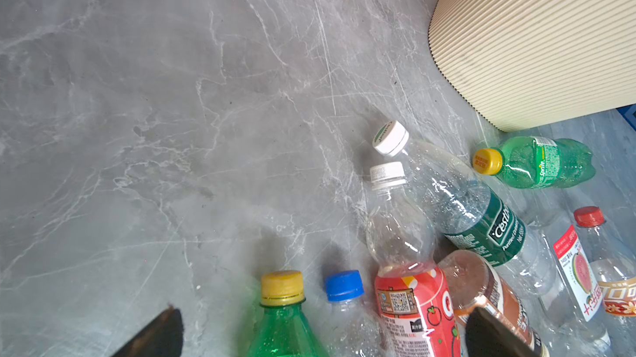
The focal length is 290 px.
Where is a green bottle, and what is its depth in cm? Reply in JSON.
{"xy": [534, 162], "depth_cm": 34.8}
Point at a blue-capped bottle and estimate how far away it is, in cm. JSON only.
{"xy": [357, 340], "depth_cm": 21.3}
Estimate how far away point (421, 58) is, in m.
0.37
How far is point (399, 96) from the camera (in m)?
0.34
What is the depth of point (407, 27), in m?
0.37
